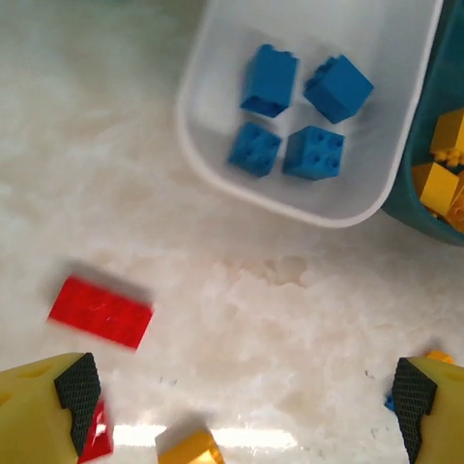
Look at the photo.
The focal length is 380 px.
**Question:** In a mirrored copy of this image, which would be further left, the small blue brick at <256, 145> or the blue lego at <338, 89>?
[1] the blue lego [2] the small blue brick
**Answer:** [1]

**Question:** Which way would a fan aimed from the blue lego at <338, 89> at the small blue brick at <256, 145> push the air, left or right as seen by the camera?
[1] left [2] right
**Answer:** [1]

